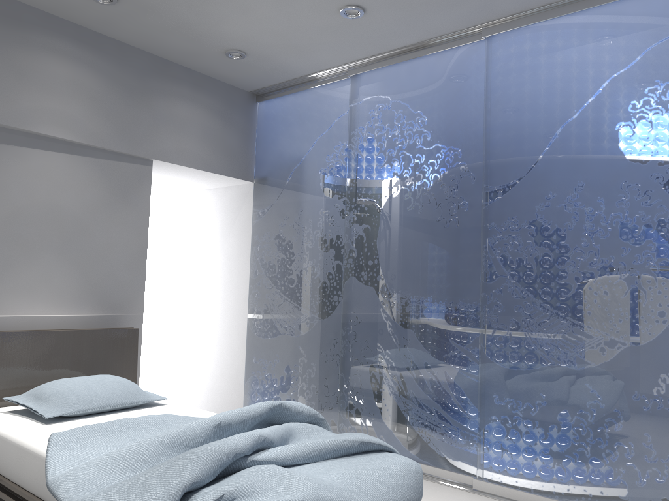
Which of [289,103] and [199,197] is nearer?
[289,103]

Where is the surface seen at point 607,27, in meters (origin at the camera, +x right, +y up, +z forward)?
(1.43, 1.17, 3.04)

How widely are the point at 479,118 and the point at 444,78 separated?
0.39 meters

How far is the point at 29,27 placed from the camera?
346 cm

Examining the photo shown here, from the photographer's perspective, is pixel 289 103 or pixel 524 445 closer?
pixel 524 445

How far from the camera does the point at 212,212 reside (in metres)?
5.21

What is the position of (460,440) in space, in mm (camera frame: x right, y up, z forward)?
(746, -1123, 3418)

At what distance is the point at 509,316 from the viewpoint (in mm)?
3259

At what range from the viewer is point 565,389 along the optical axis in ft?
9.94

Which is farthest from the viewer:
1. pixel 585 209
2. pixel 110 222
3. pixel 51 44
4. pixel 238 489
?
pixel 110 222

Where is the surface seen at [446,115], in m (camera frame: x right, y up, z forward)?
(0.71, 0.86, 3.66)

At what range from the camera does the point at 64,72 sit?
11.9ft

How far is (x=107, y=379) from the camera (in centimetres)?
322

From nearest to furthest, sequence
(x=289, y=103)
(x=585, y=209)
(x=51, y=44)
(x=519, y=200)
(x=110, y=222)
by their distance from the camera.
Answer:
(x=585, y=209) → (x=519, y=200) → (x=51, y=44) → (x=110, y=222) → (x=289, y=103)

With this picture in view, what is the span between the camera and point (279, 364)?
4476 millimetres

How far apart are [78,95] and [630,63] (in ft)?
10.6

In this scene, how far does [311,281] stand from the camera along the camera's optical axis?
433 cm

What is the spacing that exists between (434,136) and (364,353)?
1512mm

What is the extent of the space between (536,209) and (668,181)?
650 millimetres

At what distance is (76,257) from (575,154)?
306 cm

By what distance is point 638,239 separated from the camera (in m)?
2.86

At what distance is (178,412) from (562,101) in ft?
8.82

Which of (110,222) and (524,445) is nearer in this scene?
(524,445)
